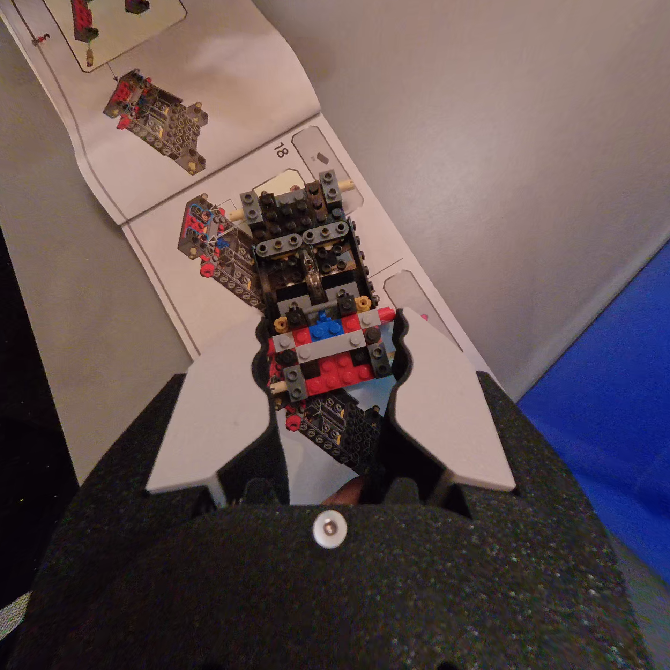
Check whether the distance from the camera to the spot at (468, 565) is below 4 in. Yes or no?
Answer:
Yes.
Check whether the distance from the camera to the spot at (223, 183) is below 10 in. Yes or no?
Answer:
Yes.
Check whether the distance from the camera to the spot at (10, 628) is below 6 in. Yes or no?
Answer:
No.
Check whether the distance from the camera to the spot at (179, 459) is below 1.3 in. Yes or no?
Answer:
No.
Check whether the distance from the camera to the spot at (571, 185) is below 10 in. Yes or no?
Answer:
Yes.
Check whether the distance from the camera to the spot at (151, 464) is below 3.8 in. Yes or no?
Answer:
Yes.
